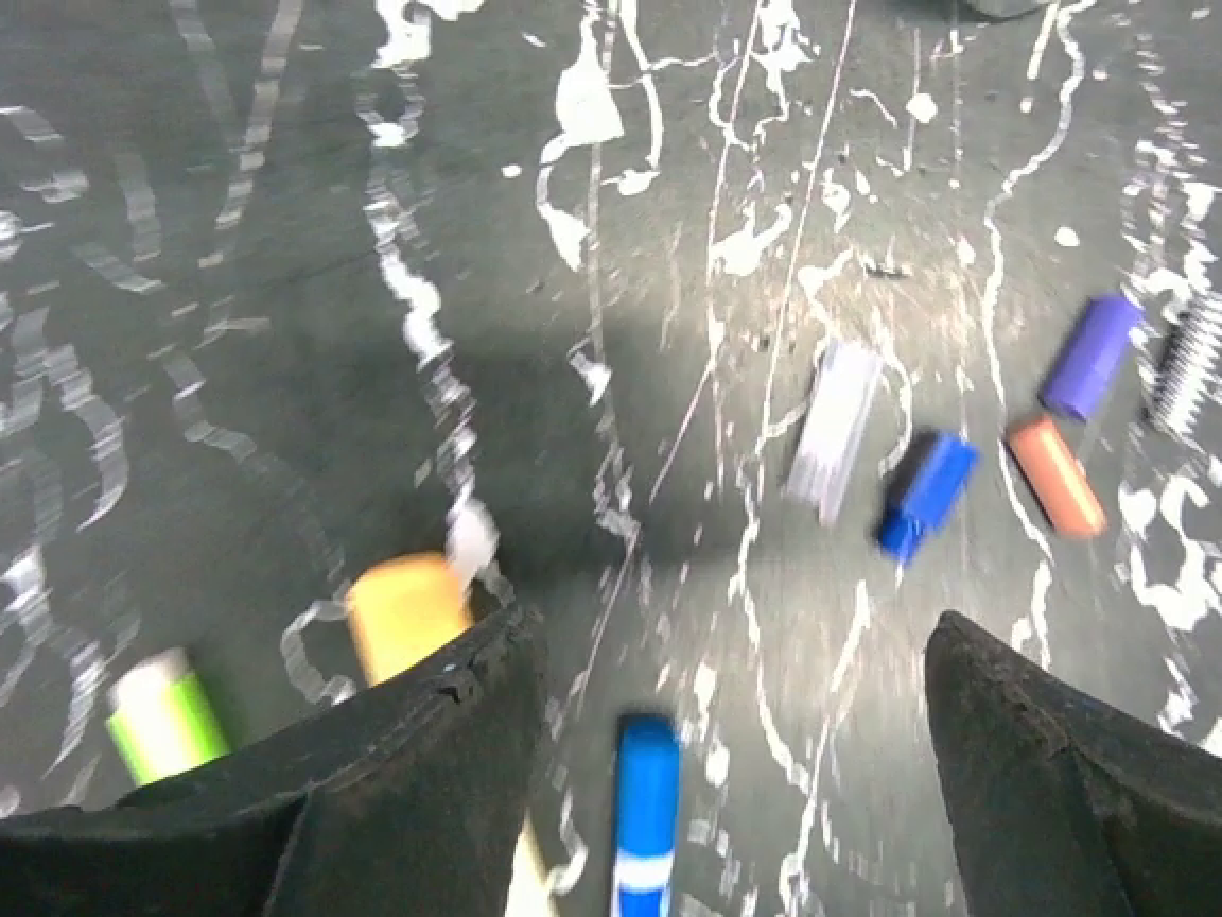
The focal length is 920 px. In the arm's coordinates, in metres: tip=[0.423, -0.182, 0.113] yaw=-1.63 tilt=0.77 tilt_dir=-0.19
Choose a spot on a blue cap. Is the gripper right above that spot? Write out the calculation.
Blue cap: at (648, 765)
Spot straight below the gripper: (693, 551)
Gap right in the picture ≈ -0.013 m
Gap up in the picture ≈ -0.050 m
Picture right, in the arm's axes = (cos(yaw), sin(yaw)) = (cos(-1.63), sin(-1.63)) = (-0.059, -0.998)
Picture up, in the arm's axes = (-sin(yaw), cos(yaw)) = (0.998, -0.059)
Move = gap right × picture right + gap up × picture up = -0.013 × (-0.059, -0.998) + (-0.050) × (0.998, -0.059) = (-0.049, 0.016) m
Target = tip + move = (0.423, -0.182) + (-0.049, 0.016) = (0.374, -0.166) m
Length of the move = √((-0.049)² + 0.016²) = 0.052 m
Lined up (within 0.02 m)? 0.052 ≥ 0.02, so no
